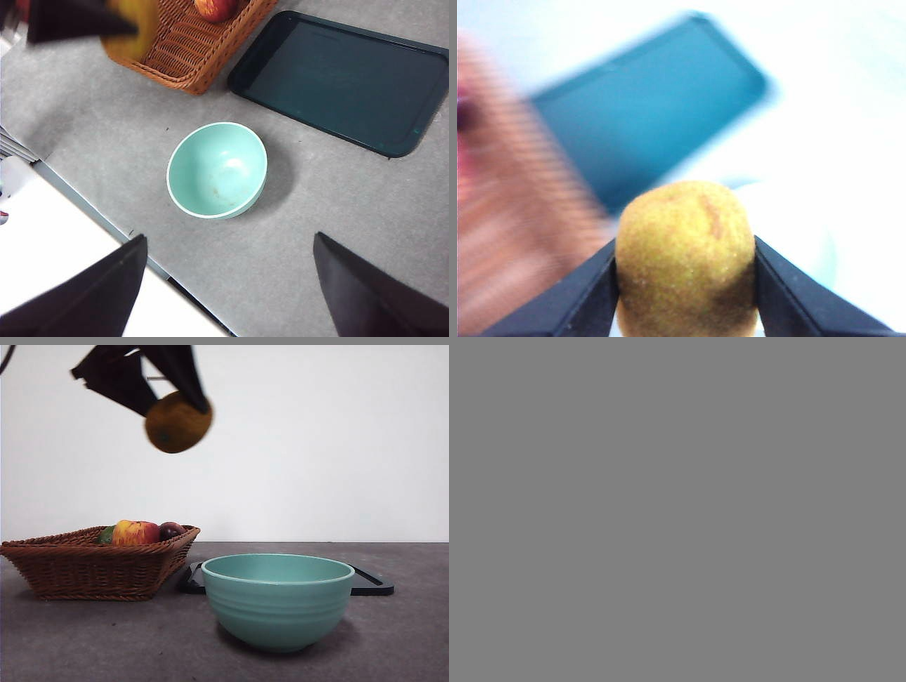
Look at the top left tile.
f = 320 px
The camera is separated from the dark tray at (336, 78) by 42.3cm.
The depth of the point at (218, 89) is 47.9cm.
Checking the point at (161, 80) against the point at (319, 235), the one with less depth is the point at (319, 235).
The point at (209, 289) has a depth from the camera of 35.8cm.
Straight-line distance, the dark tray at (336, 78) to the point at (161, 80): 23.5cm.
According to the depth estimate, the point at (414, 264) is 31.2cm from the camera.
